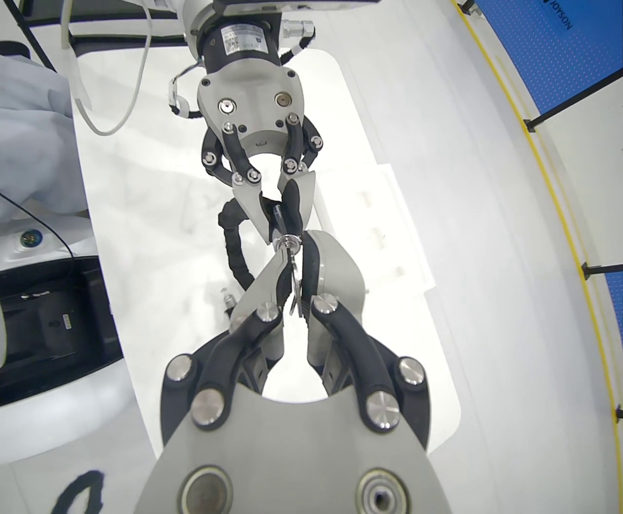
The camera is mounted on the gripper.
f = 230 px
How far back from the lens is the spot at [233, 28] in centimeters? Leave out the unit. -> 15.2
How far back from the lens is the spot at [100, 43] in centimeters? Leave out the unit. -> 84.3
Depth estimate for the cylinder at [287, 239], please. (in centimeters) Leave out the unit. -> 16.0
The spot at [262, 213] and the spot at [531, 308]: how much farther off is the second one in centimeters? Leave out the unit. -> 140.3
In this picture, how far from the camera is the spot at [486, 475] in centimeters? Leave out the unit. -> 118.0
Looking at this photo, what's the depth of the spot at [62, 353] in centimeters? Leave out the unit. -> 56.3
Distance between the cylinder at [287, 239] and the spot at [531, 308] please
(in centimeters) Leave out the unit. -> 223.5
